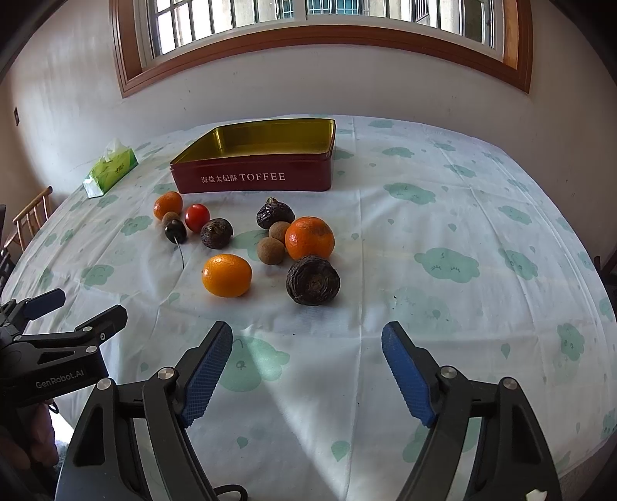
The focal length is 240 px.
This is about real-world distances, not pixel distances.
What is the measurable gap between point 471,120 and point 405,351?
819mm

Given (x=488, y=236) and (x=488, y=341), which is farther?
(x=488, y=236)

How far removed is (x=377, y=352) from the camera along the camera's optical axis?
153mm

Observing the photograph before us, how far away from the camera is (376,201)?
10.65 inches

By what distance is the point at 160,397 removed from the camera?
2.23 inches

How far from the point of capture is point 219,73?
0.562 meters

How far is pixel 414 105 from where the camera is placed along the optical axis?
1.816ft

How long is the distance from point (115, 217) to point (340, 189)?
367 mm

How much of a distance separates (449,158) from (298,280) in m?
0.405

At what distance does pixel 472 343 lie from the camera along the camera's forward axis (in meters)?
0.147

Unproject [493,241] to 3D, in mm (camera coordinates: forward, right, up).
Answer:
(218, 222, 24)

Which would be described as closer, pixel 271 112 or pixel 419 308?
pixel 419 308

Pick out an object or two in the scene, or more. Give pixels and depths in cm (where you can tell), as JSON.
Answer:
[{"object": "desk", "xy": [481, 239], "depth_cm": 22.1}, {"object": "dark wrinkled fruit", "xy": [313, 280], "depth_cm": 17.1}, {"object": "red toffee tin", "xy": [253, 175], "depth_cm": 28.3}, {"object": "green tissue box", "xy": [111, 169]}, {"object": "yellow-orange citrus", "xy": [226, 274], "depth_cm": 17.2}]

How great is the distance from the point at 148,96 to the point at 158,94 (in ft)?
0.194

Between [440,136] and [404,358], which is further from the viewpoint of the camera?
[440,136]

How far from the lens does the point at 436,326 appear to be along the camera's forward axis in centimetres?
16.1

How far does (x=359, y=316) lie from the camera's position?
173 millimetres

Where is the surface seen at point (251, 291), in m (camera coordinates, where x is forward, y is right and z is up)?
(0.194, -0.046, -0.025)
